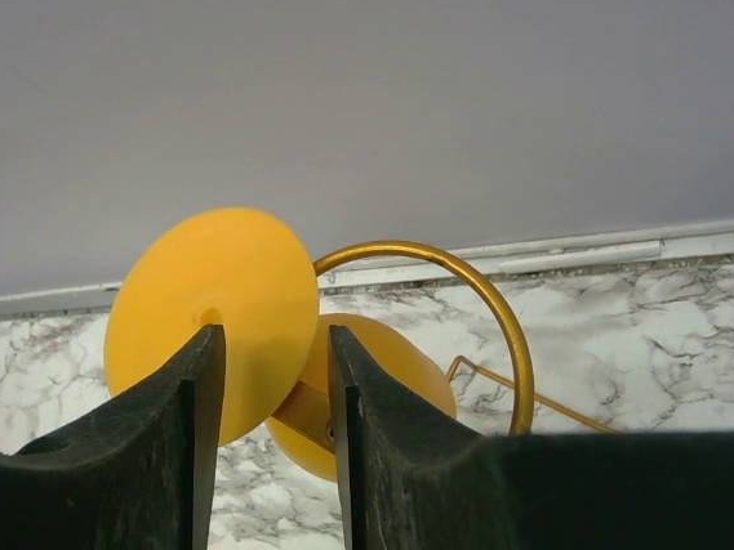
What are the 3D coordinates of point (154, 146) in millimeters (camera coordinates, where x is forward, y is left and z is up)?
(376, 149, 91)

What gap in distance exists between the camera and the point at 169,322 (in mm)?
160

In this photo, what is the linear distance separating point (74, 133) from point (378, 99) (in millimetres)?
210

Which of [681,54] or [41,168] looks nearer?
[681,54]

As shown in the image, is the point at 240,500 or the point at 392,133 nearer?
the point at 392,133

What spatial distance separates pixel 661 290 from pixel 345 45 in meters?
0.308

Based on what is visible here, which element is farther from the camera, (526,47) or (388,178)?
(388,178)

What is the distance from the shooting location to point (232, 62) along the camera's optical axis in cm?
29.4

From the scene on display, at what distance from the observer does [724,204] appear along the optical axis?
16.96 inches

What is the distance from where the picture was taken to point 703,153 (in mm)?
374

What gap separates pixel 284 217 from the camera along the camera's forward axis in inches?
18.92

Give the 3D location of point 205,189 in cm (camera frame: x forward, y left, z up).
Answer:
(43.8, 13.0, 6.9)

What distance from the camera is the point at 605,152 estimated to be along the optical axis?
374 mm

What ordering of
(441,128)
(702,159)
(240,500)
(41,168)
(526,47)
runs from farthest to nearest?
(240,500)
(41,168)
(702,159)
(441,128)
(526,47)

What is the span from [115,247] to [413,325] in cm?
32.6

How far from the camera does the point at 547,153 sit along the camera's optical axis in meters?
0.377

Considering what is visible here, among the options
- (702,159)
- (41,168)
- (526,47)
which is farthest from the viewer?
(41,168)

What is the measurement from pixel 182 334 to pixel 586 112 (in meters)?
0.275

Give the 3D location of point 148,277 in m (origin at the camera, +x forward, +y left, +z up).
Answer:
(0.167, 0.068, -0.001)

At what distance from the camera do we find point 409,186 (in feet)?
1.390

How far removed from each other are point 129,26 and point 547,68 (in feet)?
0.710

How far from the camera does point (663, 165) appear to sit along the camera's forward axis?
388 mm

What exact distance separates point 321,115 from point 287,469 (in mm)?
325
